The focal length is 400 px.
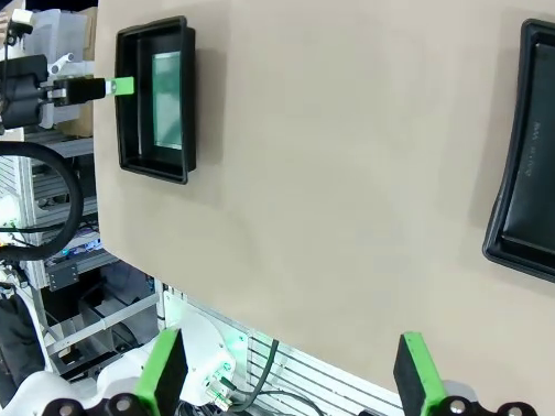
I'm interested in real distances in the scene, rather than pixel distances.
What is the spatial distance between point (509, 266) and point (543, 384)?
0.469 ft

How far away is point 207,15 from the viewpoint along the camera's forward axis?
1.408 feet

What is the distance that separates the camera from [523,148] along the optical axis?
0.887ft

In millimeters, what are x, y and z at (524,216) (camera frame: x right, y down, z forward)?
(203, 4, 280)

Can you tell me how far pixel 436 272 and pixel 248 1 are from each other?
1.118 ft

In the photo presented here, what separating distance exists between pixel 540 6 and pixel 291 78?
247 millimetres

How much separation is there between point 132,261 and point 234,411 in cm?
36.1

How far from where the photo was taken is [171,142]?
1.595 feet

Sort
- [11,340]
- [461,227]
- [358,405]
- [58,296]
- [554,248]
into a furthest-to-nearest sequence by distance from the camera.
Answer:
[58,296] > [11,340] > [358,405] > [461,227] > [554,248]

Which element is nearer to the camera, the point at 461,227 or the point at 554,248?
the point at 554,248

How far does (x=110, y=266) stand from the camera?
2464mm

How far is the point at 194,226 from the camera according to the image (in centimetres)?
51.7

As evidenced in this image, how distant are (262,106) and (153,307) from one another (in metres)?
2.070

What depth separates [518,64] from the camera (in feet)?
0.853

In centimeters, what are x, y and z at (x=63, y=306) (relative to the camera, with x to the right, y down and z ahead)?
(-145.8, 64.9, 234.5)

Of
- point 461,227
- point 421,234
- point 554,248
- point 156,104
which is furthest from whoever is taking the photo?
point 156,104

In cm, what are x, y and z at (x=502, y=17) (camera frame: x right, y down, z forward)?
(18.0, -15.7, 25.6)

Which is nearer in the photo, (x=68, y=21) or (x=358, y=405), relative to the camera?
(x=358, y=405)

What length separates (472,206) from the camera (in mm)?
308

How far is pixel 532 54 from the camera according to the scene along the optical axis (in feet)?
0.782

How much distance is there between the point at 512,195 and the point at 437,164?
0.070 meters

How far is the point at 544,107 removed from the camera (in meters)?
0.254

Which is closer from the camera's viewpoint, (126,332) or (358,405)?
(358,405)
